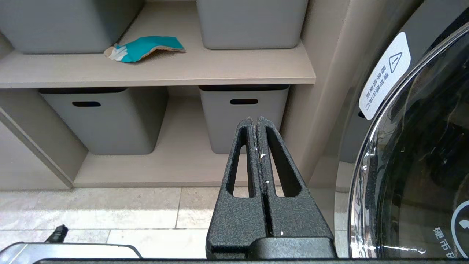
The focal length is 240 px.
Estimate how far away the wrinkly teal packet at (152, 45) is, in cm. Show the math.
True size ≈ 17.8 cm
Edges: (105, 55), (179, 41)
Apparent size = √((179 − 105)² + (55 − 41)²) = 75 px
Distance from the camera = focal length × true size ÷ apparent size = 240 × 17.8 ÷ 75 = 57.0 cm
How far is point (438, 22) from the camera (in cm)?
19.4
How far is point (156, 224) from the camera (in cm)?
74.1
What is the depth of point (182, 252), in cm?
68.6
